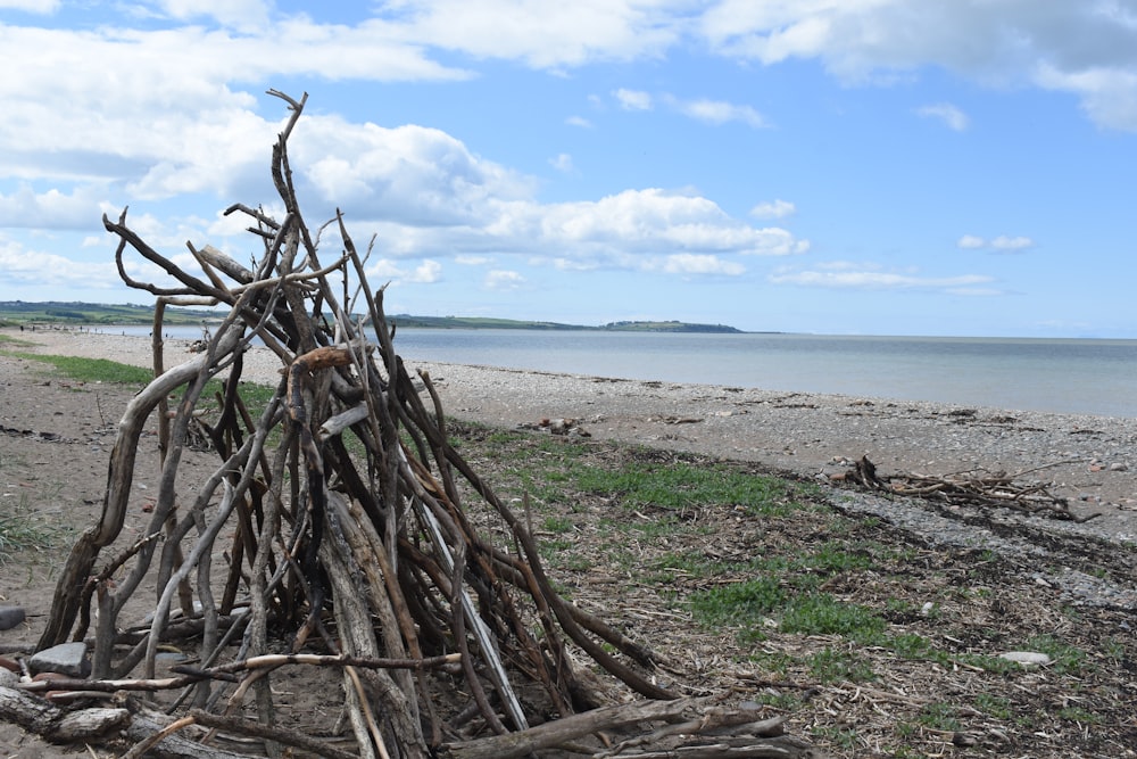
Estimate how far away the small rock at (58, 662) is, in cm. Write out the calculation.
Endpoints: (27, 662), (90, 662)
Real size ≈ 24.4 cm
Apparent size = 90 − 27 = 63 px
Focal length ≈ 920 px
Distance from the camera = focal length × real size / apparent size = 920 × 24.4 / 63 = 356.3 cm
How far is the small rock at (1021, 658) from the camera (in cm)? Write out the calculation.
Endpoints: (999, 657), (1051, 660)
Real size ≈ 31.9 cm
Apparent size = √((1051 − 999)² + (660 − 657)²) = 52 px
Distance from the camera = focal length × real size / apparent size = 920 × 31.9 / 52 = 564.4 cm
